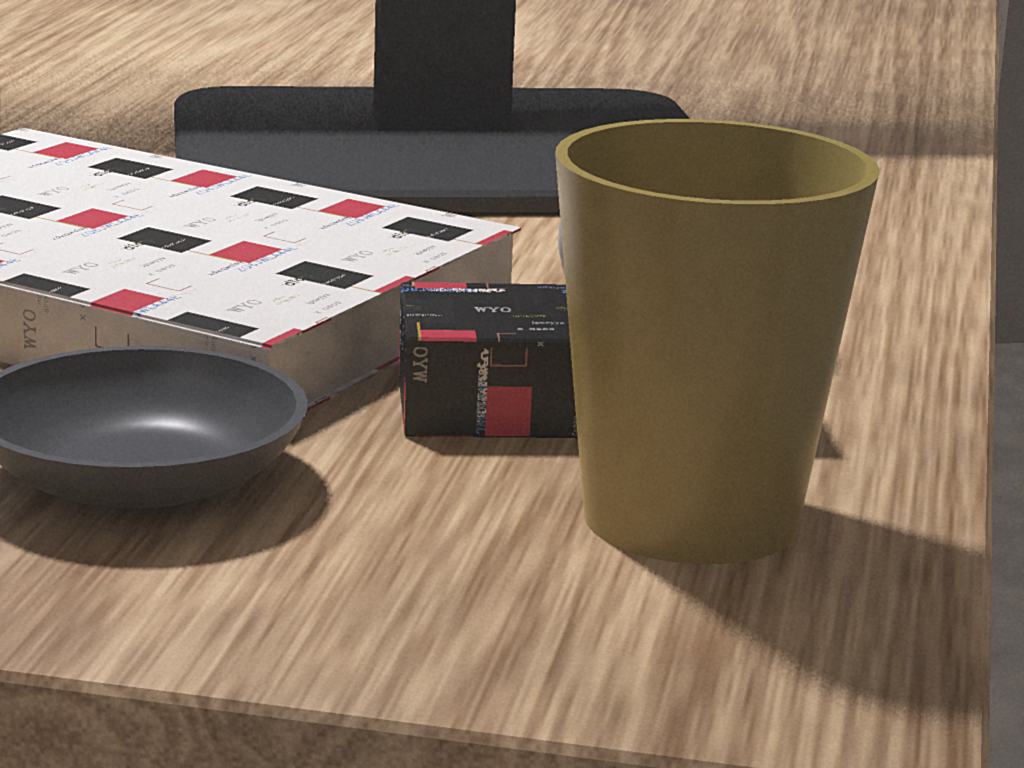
(1) At what distance from the camera does the spot at pixel (x=901, y=142) appear?
Solution: Roughly 1.042 meters from the viewpoint.
(2) Going by depth from the camera, is the monitor at (x=414, y=118) the nearer one relative to the bowl at (x=144, y=423)?
Solution: nope
(3) Estimate the true distance between the monitor at (x=414, y=118) and the bowl at (x=144, y=423).
Solution: approx 0.332 meters
